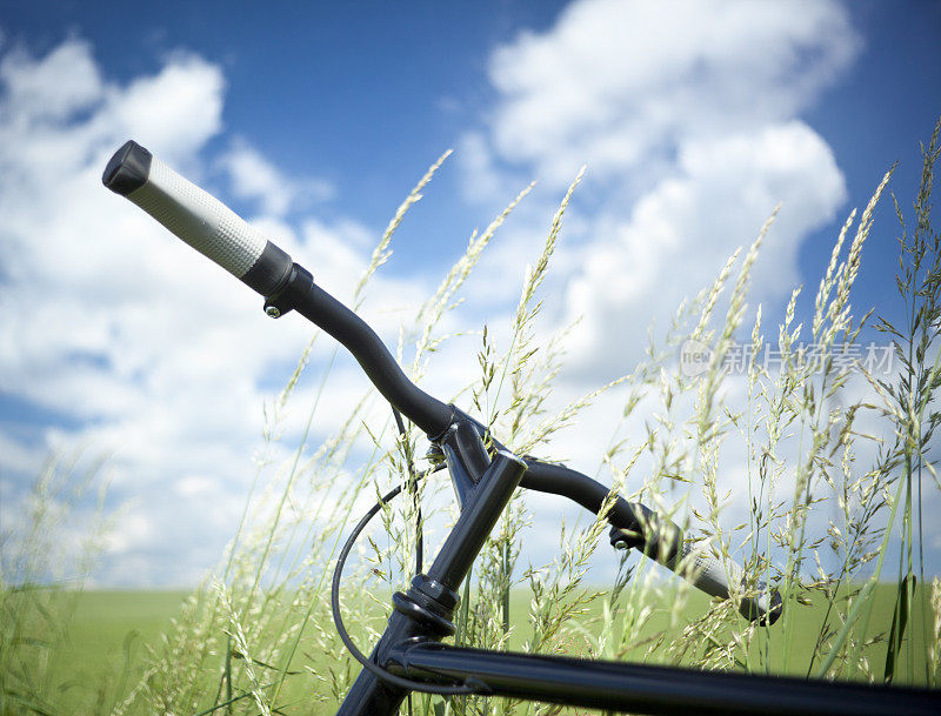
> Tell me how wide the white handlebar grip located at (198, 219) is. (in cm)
About 3.3 centimetres.
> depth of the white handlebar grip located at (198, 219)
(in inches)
About 20.9 inches.
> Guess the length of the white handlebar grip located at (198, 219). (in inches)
About 5.3 inches.
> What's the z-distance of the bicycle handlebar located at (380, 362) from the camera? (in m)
About 0.587 metres.
